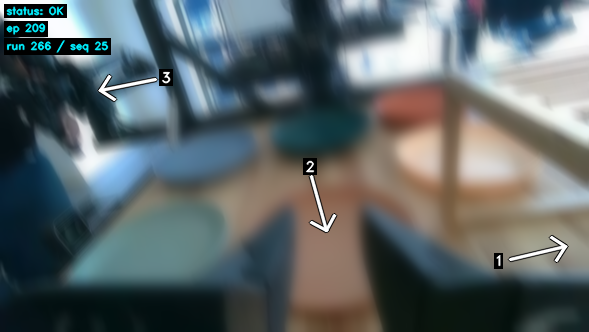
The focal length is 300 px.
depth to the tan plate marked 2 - 36 cm
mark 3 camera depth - 74 cm
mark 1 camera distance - 28 cm
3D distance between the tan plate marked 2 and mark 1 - 23 cm
